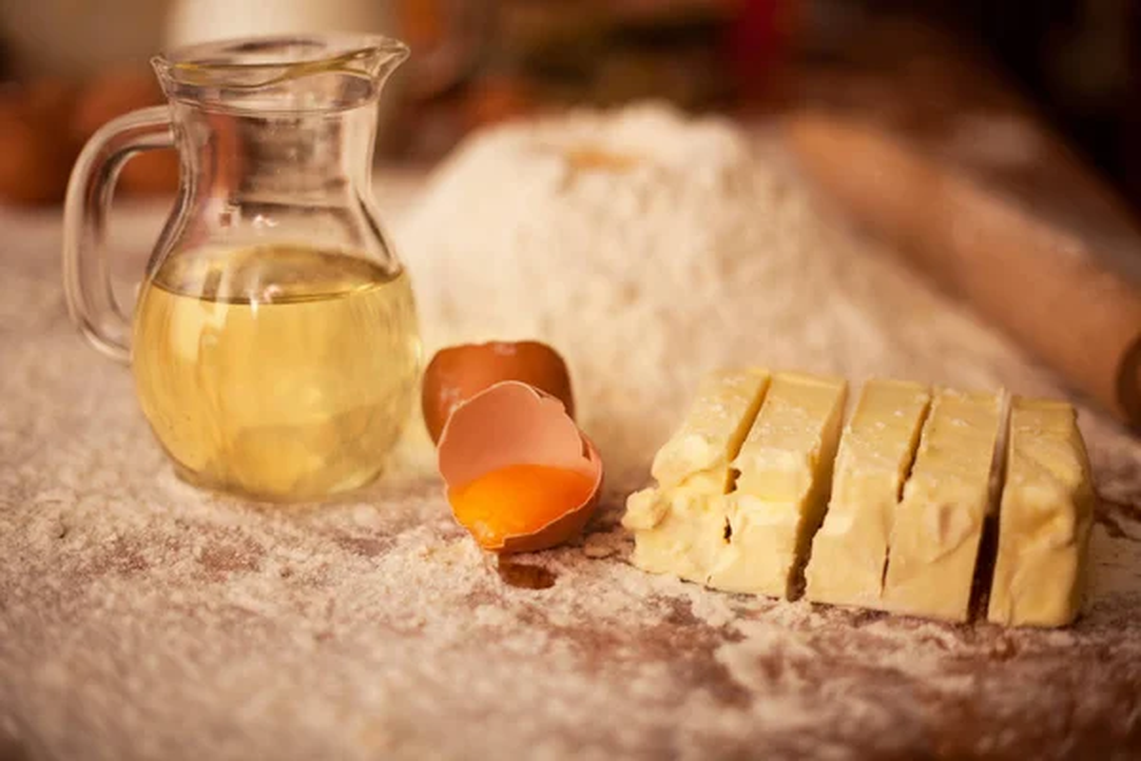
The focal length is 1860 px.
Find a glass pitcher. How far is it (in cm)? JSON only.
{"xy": [257, 267], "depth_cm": 51.6}
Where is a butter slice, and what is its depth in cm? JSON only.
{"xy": [944, 508], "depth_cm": 46.3}
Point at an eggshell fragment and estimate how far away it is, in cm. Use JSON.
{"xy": [520, 442], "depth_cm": 50.9}
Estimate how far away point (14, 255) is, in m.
0.74
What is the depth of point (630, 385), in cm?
60.8
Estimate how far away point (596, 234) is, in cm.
64.1
